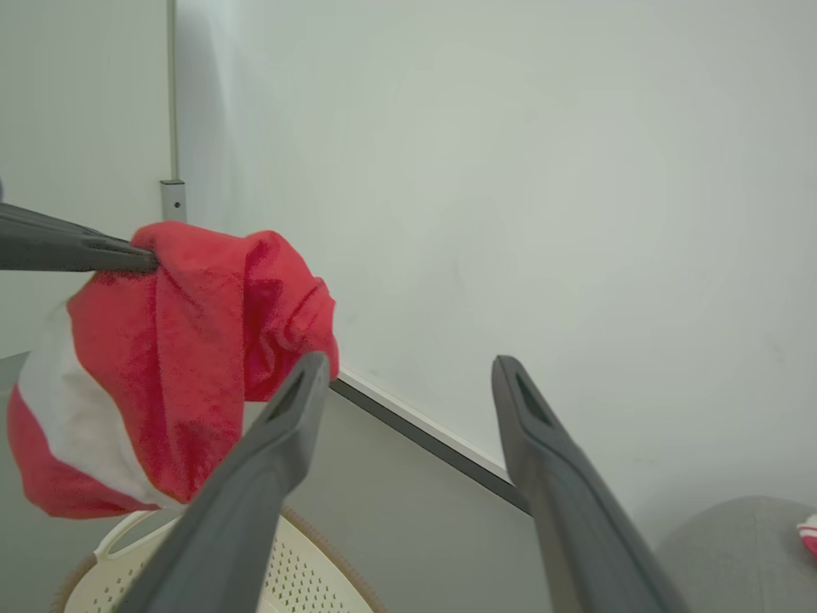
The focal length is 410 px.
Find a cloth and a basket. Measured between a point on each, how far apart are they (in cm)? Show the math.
Cloth: pixel (174, 343), depth ≈ 19.3 cm
Basket: pixel (315, 584), depth ≈ 48.6 cm
Offset across the image ≈ 29.1 cm
Depth offset = 48.6 − 19.3 = 29.3 cm
Total distance = √(offset across the image² + depth offset²) = √(29.1² + 29.3²) = 41.3 cm
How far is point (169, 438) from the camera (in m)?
0.197
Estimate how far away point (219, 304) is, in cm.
19.2
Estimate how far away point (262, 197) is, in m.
0.899
